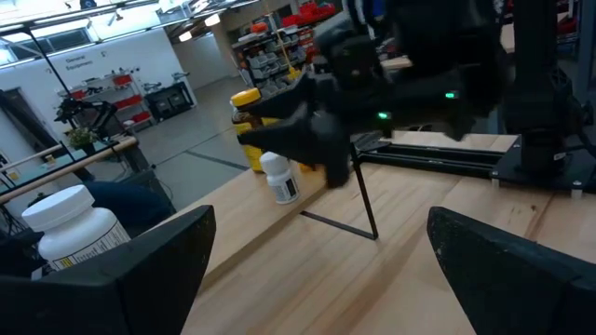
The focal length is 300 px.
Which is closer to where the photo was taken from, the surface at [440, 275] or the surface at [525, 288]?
surface at [525, 288]
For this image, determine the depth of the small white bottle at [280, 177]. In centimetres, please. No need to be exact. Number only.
39
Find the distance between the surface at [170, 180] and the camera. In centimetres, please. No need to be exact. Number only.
379
